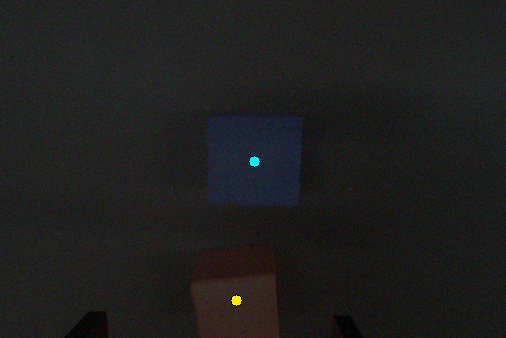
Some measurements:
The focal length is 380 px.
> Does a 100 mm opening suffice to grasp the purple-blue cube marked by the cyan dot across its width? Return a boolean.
true
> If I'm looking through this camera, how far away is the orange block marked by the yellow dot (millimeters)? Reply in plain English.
Its depth is about 274 mm.
